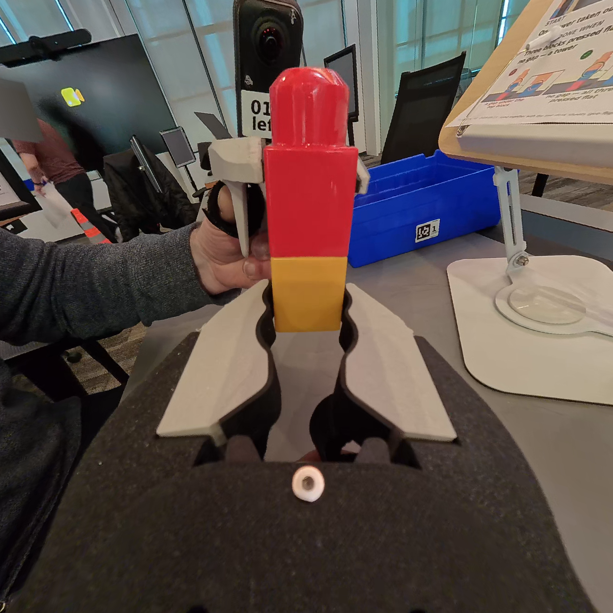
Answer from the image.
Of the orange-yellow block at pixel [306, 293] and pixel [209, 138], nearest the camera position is the orange-yellow block at pixel [306, 293].
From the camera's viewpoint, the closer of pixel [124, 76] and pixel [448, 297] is pixel [448, 297].
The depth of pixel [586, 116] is 6.5 inches.
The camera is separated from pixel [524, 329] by 10.3 inches.
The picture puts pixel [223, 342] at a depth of 3.4 inches.
